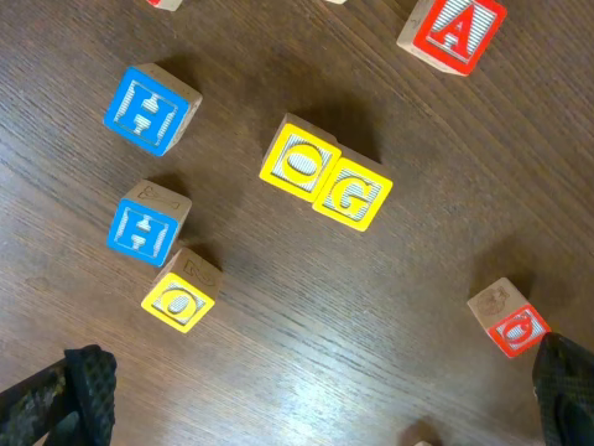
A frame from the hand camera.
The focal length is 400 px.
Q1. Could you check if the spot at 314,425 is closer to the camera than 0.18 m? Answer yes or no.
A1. no

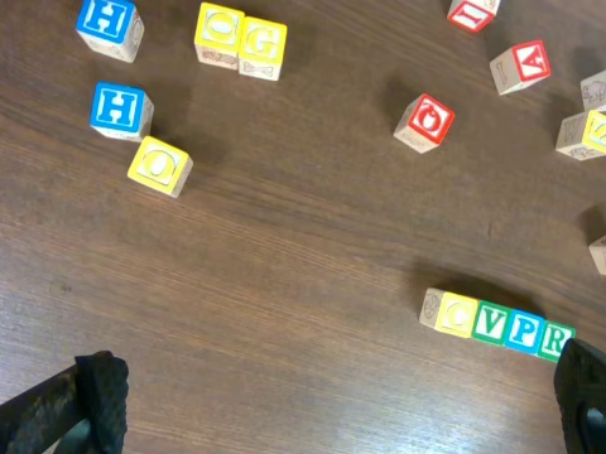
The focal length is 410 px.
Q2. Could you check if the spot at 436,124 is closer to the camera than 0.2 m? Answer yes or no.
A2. no

